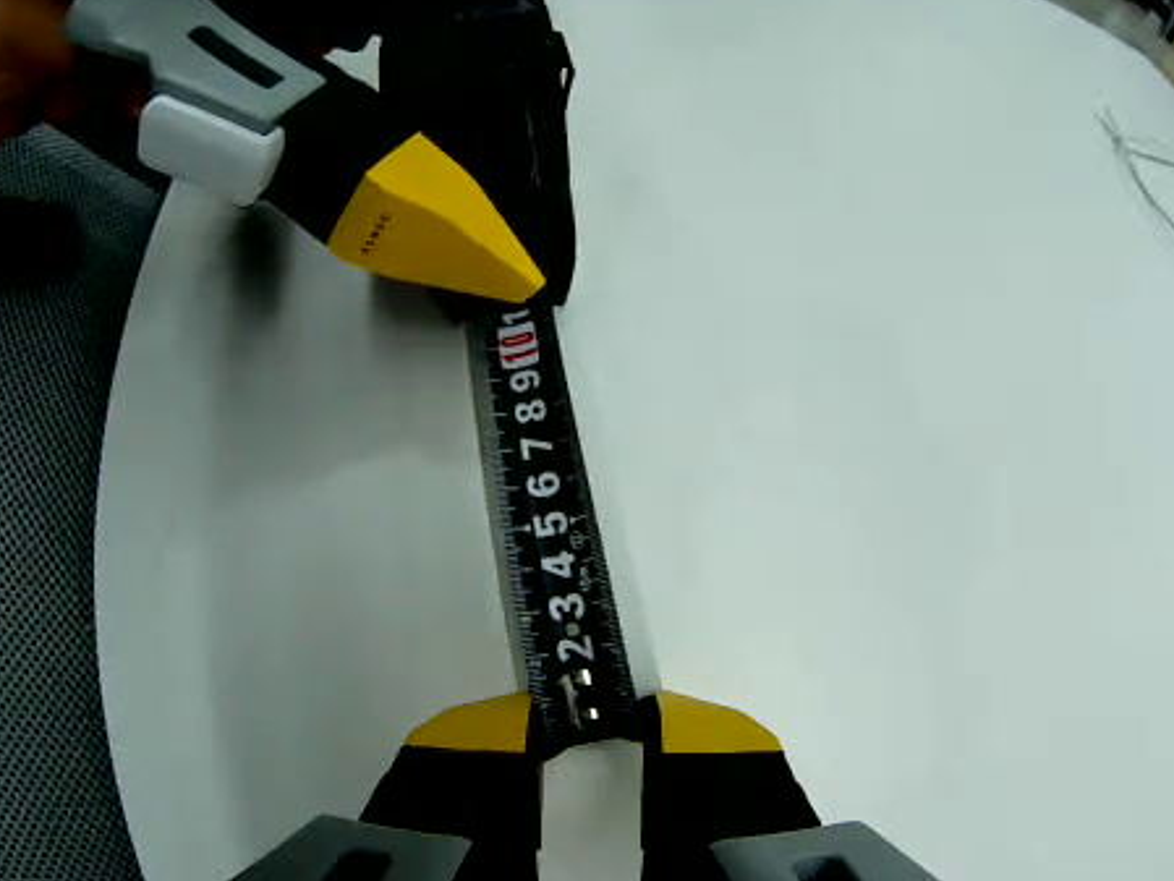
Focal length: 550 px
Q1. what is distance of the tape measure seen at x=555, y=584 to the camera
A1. 11.6 centimeters

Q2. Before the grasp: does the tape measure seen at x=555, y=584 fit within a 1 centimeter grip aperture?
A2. No

